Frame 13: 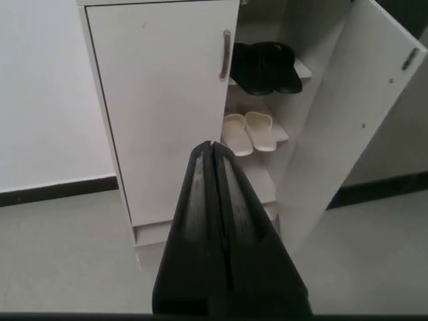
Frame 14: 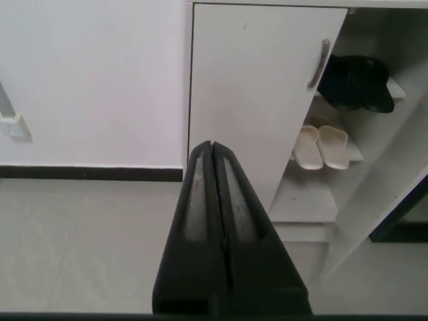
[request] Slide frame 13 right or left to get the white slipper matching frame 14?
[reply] right
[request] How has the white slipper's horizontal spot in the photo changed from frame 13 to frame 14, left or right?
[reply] right
